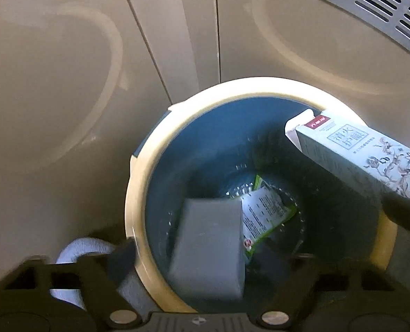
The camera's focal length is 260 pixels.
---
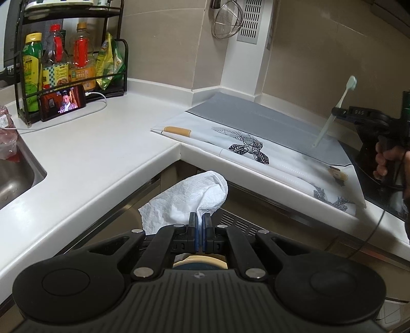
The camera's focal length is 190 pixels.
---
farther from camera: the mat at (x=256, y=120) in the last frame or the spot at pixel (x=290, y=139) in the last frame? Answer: The mat at (x=256, y=120) in the last frame is farther.
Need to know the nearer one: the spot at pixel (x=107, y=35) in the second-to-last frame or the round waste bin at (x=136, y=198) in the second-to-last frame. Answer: Should be the spot at pixel (x=107, y=35) in the second-to-last frame.
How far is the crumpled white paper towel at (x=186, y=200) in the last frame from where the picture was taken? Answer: Approximately 0.165 meters.
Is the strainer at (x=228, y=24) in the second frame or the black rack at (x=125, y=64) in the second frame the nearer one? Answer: Going with the strainer.
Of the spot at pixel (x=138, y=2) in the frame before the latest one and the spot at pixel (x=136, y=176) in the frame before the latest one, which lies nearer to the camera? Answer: The nearer one is the spot at pixel (x=138, y=2) in the frame before the latest one.
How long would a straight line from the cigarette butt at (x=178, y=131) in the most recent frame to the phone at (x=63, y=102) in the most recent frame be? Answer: roughly 0.397 meters
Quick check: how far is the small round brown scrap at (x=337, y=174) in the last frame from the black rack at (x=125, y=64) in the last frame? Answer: ~0.778 meters
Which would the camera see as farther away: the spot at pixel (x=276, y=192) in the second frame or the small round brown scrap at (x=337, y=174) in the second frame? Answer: The small round brown scrap at (x=337, y=174) in the second frame, by depth.
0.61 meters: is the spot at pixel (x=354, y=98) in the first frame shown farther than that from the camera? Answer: no
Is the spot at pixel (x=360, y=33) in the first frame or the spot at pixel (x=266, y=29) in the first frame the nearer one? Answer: Looks like the spot at pixel (x=360, y=33) in the first frame.
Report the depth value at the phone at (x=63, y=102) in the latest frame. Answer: About 0.444 meters from the camera.
